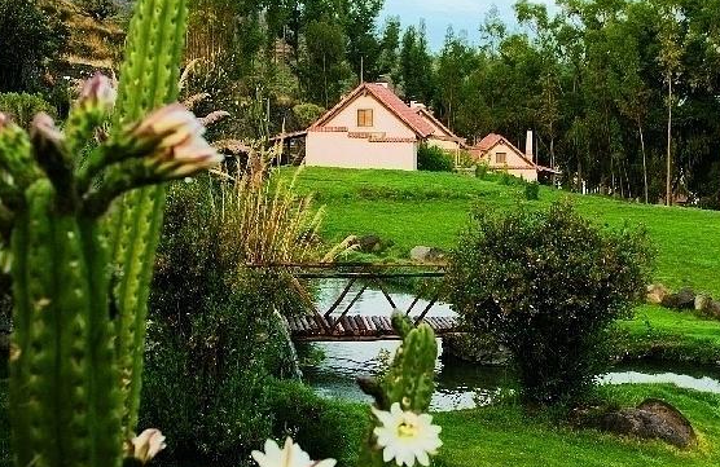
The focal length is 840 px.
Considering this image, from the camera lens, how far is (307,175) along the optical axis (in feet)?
99.8

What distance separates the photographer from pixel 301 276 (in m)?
10.0

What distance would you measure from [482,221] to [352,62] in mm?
49780

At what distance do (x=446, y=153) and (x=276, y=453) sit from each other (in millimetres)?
40234

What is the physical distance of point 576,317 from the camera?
799 centimetres

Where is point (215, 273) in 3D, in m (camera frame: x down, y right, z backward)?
(0.32, -1.14, -6.61)

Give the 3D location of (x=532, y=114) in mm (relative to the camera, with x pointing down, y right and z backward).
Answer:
(-6906, 10038, -48767)

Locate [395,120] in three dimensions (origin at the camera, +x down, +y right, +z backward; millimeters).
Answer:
(-5026, 1591, -37560)

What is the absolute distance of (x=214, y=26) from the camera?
3573cm

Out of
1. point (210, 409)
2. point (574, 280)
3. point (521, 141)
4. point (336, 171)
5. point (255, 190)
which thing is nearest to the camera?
point (210, 409)

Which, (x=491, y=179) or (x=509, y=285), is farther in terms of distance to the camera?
(x=491, y=179)

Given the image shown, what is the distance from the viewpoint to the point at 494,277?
315 inches

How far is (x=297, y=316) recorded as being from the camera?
36.2ft

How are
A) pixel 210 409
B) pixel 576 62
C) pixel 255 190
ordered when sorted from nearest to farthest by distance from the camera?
pixel 210 409, pixel 255 190, pixel 576 62

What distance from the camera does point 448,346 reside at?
11.8m

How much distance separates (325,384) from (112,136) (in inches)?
383

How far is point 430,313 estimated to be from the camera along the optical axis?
14.2 meters

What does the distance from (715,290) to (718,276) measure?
3.24 feet

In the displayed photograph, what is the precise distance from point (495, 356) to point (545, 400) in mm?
2947

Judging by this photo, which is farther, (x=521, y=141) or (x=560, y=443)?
(x=521, y=141)

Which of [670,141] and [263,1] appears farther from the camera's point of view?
[263,1]

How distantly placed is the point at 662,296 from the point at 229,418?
38.9 ft

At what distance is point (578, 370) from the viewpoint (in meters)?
8.17
